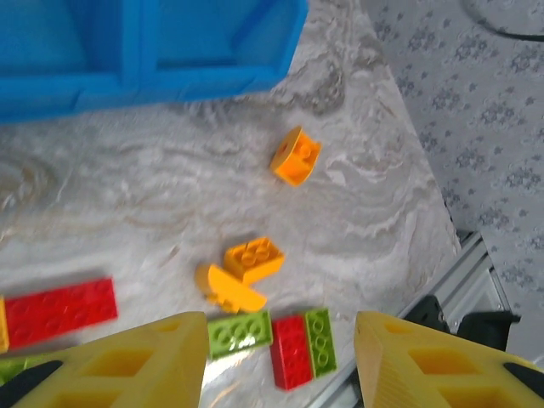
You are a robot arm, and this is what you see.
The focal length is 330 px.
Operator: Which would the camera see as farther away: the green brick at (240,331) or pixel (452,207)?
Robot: Pixel (452,207).
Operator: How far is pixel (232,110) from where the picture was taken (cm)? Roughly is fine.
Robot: 36 centimetres.
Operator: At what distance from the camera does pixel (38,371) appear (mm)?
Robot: 61 millimetres.
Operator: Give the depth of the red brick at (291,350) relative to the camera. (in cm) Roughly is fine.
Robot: 32 centimetres.
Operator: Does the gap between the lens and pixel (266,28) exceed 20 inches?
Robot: No.
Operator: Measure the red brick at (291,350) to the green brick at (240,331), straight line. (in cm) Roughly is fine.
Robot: 5 centimetres.
